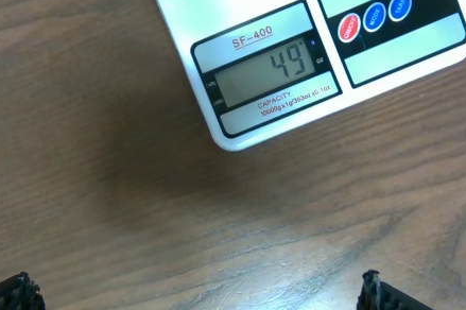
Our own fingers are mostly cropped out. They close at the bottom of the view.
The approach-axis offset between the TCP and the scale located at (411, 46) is 124 mm.
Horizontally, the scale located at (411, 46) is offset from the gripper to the right.
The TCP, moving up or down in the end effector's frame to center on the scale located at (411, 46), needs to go 55 mm up.
